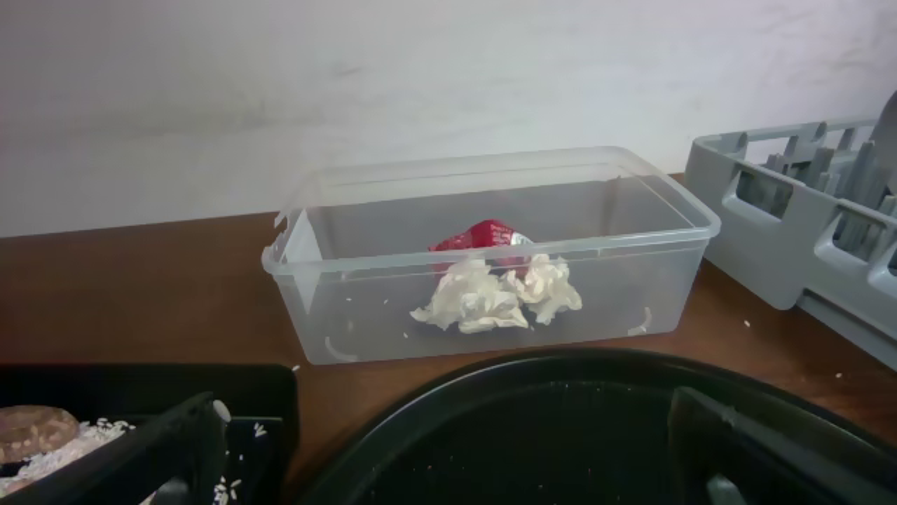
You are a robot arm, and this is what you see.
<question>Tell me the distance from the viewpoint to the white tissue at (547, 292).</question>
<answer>Somewhere near 0.32 meters.</answer>
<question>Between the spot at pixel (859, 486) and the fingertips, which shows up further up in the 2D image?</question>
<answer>The fingertips are further up in the 2D image.</answer>
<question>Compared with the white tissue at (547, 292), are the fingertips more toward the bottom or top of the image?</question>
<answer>The fingertips are closer to the bottom edge than the white tissue at (547, 292).</answer>
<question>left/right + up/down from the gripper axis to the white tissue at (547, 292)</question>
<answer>Move the gripper 0.07 meters right and 0.09 meters down.</answer>
